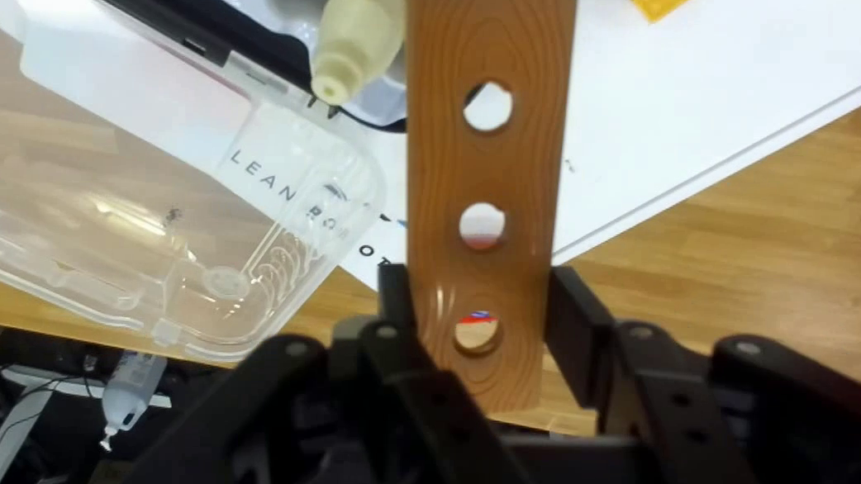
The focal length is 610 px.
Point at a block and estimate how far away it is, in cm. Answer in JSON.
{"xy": [486, 168], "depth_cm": 15.2}
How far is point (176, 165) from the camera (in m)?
0.382
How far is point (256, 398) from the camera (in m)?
0.103
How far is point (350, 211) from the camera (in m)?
0.382
